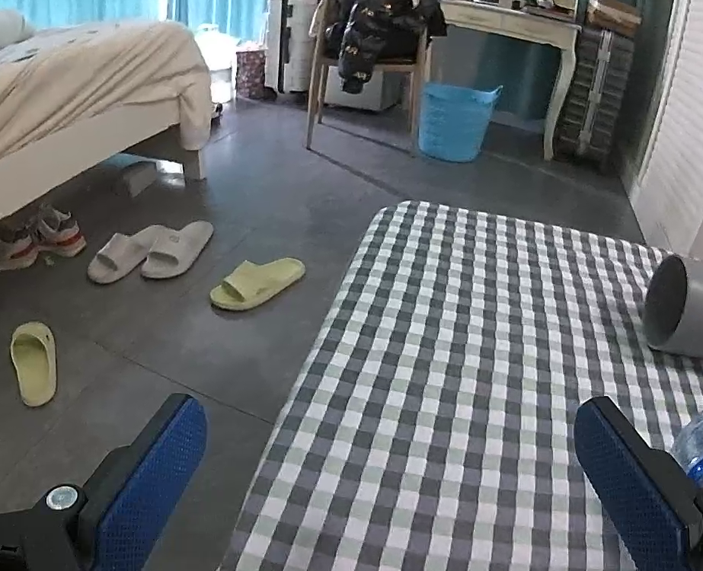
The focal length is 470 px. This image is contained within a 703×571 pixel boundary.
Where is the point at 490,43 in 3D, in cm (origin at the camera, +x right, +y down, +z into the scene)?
(75.2, -133.7, 226.3)

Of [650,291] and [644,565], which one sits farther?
[650,291]

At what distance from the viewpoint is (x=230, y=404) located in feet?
2.835

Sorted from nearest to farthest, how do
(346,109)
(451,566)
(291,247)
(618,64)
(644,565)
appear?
1. (644,565)
2. (451,566)
3. (291,247)
4. (618,64)
5. (346,109)

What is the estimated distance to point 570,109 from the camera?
2.009 meters

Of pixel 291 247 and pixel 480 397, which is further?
pixel 291 247

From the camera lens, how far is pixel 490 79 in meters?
2.410

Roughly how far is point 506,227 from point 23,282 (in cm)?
126.5

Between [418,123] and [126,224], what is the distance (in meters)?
1.275

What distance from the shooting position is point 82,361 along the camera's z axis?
0.902 metres

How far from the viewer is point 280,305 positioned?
1113 millimetres

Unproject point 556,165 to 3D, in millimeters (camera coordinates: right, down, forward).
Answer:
(1006, -592, 2108)

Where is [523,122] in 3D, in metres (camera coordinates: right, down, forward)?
(0.977, -0.937, 2.445)

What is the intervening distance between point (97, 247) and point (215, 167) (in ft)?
2.162

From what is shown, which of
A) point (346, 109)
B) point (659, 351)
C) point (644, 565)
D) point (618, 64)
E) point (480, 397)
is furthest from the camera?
point (346, 109)

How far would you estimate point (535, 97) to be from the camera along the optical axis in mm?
2325

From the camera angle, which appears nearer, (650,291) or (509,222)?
(650,291)

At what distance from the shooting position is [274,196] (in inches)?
62.39

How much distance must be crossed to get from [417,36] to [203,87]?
0.831 metres

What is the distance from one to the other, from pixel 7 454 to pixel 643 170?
2.345m

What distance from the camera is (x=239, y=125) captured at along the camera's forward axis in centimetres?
222.1

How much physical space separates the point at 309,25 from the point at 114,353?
2.052 m

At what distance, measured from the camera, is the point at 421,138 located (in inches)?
78.54
